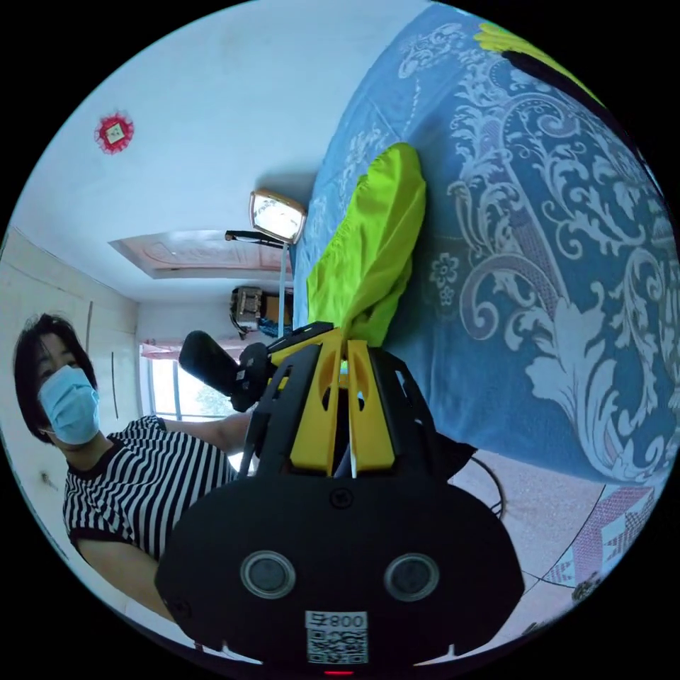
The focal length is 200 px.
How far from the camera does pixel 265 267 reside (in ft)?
7.40

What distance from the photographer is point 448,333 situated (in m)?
0.19

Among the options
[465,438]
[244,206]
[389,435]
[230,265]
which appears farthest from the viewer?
[230,265]

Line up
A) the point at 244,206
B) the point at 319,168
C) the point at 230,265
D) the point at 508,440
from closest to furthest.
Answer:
the point at 508,440
the point at 319,168
the point at 244,206
the point at 230,265

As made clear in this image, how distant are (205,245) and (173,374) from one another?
2.92 meters

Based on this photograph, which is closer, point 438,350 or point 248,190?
point 438,350

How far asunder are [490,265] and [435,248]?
8.0 centimetres

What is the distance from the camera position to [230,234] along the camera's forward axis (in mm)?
1329

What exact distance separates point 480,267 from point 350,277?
283 mm

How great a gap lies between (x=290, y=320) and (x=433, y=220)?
272.3 centimetres

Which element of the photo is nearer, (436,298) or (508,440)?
(508,440)

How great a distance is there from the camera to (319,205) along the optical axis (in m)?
0.74

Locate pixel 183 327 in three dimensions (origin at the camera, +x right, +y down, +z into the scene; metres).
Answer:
(-2.852, -0.318, 2.854)

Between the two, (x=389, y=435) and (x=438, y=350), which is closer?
(x=389, y=435)

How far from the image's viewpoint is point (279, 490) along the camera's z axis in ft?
0.15

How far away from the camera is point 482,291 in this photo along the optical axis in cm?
14.7

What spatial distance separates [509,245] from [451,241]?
0.07m

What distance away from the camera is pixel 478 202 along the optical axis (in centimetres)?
13.5

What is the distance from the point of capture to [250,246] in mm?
1709

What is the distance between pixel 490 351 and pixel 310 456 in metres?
0.16

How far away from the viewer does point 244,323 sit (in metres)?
2.57

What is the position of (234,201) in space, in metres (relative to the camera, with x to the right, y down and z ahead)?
(-0.696, -0.914, 0.955)

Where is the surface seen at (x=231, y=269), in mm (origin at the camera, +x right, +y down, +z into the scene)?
(-1438, -970, 2205)
